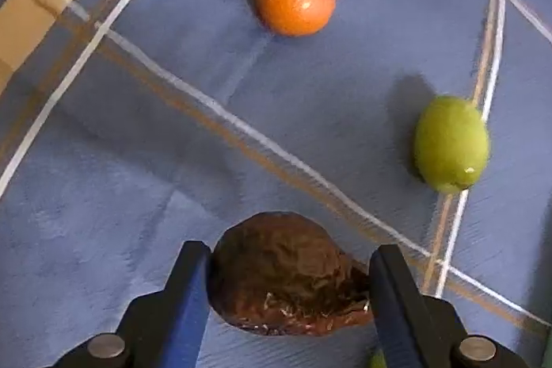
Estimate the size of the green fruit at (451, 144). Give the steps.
Physical size ≈ 4.8 cm
Edges: (451, 95), (451, 192)
Size in the image = 192 − 95 = 97 px
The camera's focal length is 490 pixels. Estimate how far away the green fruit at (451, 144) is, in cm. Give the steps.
Depth = focal length × physical size ÷ size in the image = 490 × 4.8 ÷ 97 = 24.2 cm
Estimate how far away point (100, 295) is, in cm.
16.2
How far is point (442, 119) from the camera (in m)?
0.228
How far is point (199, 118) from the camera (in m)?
0.202
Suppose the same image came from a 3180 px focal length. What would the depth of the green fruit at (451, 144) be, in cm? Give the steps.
Depth = focal length × physical size ÷ size in the image = 3180 × 4.8 ÷ 97 = 157.4 cm
